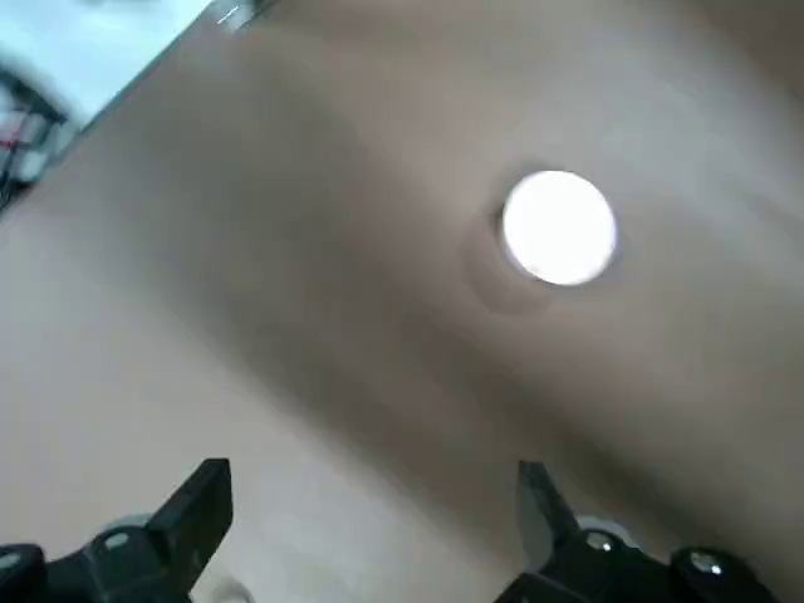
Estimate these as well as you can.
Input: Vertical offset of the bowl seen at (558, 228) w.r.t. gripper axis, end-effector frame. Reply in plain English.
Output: That's 9.0 centimetres up, gripper frame.
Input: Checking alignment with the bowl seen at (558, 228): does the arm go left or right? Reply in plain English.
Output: Should be right.
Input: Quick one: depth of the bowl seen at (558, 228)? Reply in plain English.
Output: 52.9 centimetres from the camera.
